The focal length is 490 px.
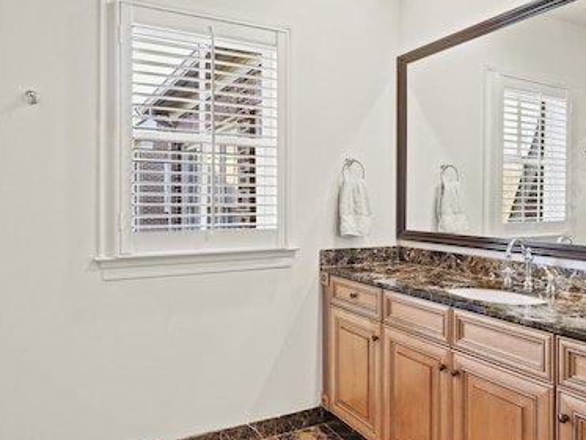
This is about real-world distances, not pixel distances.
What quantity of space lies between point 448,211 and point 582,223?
2.43 feet

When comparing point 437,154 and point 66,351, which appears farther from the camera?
point 437,154

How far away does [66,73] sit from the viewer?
2.16 meters

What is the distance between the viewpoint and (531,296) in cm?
213

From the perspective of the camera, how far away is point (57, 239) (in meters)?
2.16

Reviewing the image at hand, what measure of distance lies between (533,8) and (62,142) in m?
2.21

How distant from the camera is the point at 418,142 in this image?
9.44ft

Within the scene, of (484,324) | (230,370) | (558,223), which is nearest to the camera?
(484,324)

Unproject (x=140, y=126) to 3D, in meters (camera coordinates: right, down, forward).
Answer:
(-0.71, -0.44, 2.28)

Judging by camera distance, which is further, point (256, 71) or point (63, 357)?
point (256, 71)

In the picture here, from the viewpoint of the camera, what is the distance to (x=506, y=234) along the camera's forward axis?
2.40 m

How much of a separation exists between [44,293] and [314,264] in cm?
138

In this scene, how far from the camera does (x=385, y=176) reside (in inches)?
119

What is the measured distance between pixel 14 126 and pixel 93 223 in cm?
52

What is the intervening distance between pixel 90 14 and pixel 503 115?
78.6 inches

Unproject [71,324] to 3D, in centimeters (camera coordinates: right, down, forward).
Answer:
(-99, 46, 221)

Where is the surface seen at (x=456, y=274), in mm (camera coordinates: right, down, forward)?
(861, 283, 2607)

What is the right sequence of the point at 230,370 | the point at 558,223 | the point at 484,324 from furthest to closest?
the point at 230,370, the point at 558,223, the point at 484,324

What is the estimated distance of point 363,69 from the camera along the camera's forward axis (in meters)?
2.91

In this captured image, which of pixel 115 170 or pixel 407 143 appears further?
pixel 407 143

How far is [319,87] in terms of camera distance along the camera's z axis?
9.07ft

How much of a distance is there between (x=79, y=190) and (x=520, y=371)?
191 centimetres

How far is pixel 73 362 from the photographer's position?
2.21 m
